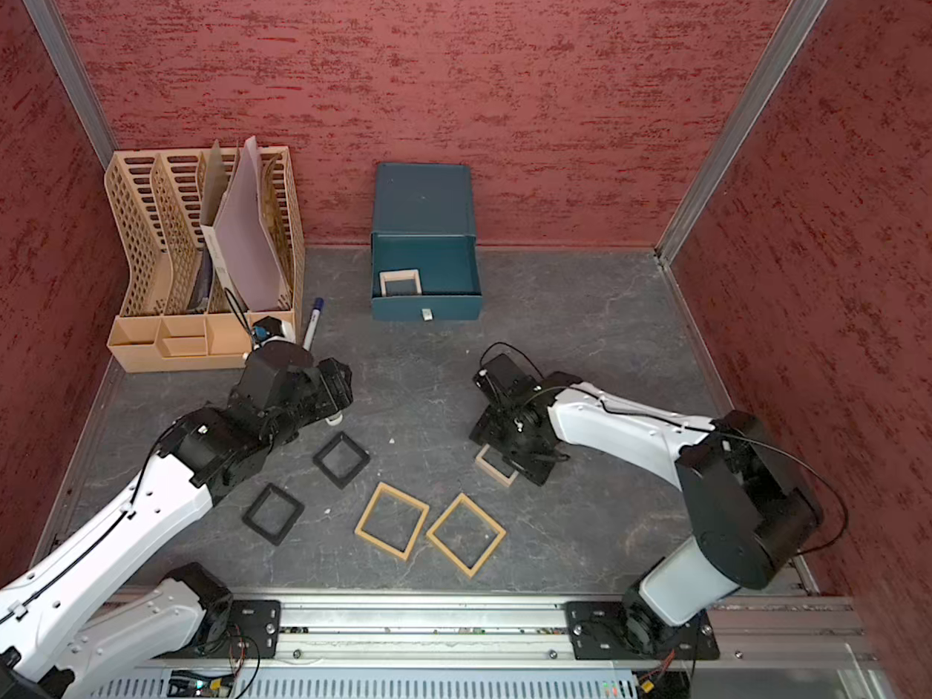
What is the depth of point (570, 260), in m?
1.221
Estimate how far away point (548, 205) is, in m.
1.184
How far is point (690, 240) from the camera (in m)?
1.194
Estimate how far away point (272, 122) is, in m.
1.017
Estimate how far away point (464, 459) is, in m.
0.923
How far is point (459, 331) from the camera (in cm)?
109.0
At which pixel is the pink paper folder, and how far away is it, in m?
(246, 227), 0.854 m
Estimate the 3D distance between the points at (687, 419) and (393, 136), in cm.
72.8
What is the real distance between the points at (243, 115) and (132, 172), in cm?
25.2
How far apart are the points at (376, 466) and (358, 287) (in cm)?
39.9
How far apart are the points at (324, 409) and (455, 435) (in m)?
0.357
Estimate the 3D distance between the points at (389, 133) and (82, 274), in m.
0.631
